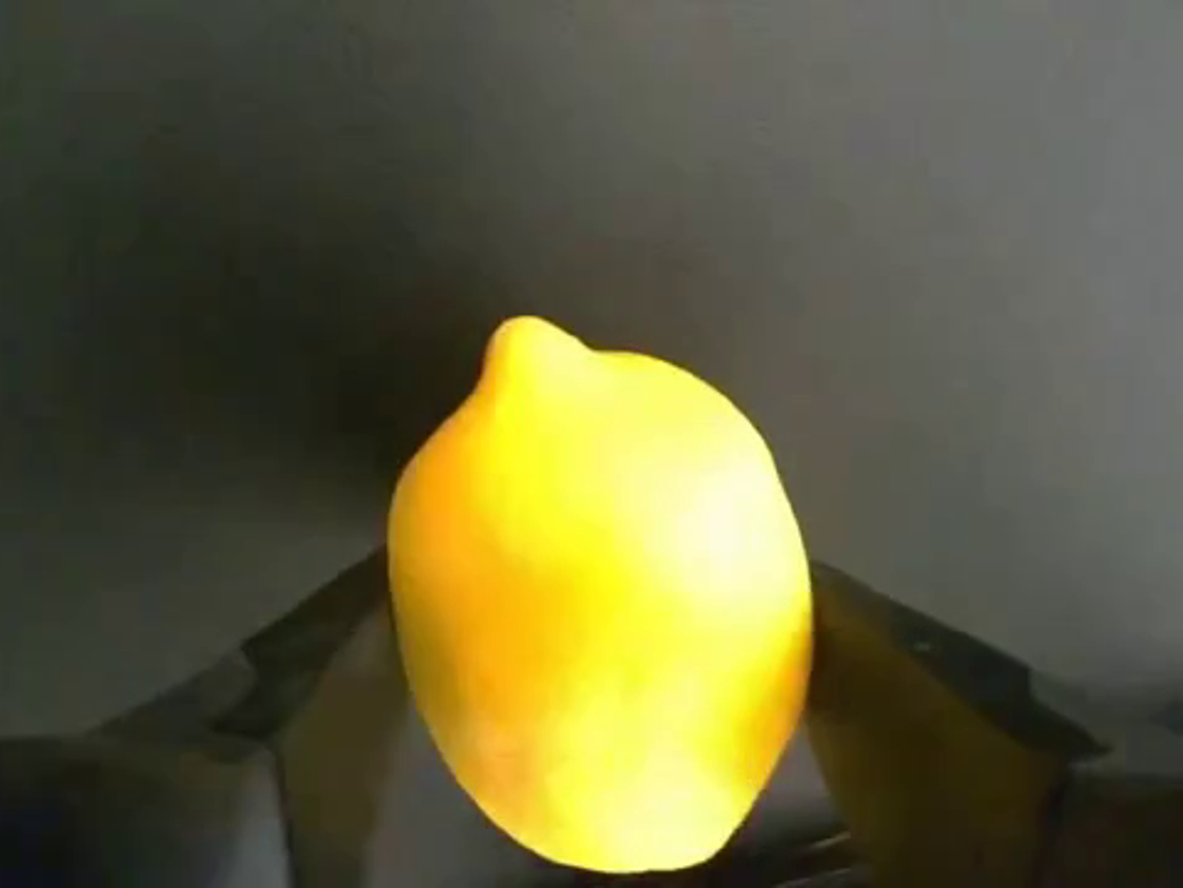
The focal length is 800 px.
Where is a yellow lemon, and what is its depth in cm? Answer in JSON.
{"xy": [597, 566], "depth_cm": 8.2}
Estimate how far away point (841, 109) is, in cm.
10.2
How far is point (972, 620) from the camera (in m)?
0.15
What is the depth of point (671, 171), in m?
0.10
